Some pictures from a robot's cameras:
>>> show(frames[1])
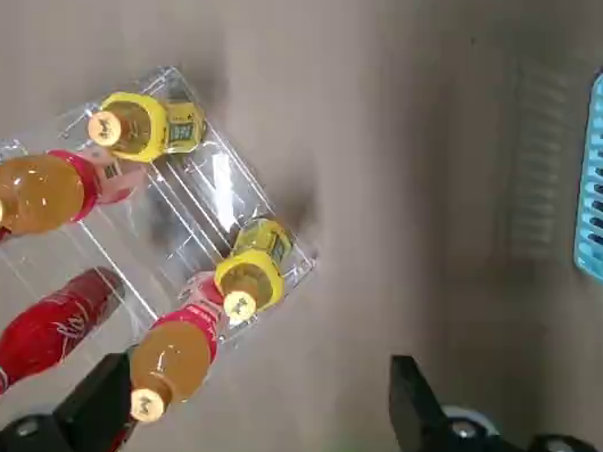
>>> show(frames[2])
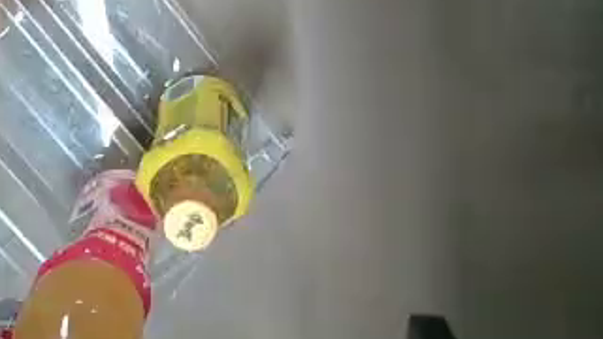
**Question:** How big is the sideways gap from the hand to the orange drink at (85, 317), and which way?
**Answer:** Something like 70 mm left.

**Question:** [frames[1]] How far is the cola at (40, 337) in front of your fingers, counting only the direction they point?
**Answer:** 172 mm more.

